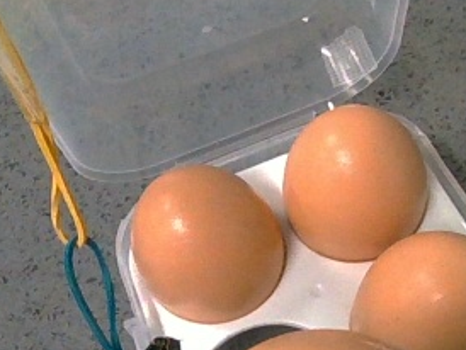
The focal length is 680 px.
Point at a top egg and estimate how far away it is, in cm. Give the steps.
Pixel: (358, 172)
Edges: (356, 106), (356, 260)
Span in pixels = 260 - 106 = 154 px
Real span: about 4.3 cm
Depth = focal length * real span / span in pixels = 680 * 4.3 / 154 = 19.0 cm
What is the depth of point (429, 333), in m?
0.154
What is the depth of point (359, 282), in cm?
18.8
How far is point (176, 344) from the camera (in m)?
0.097
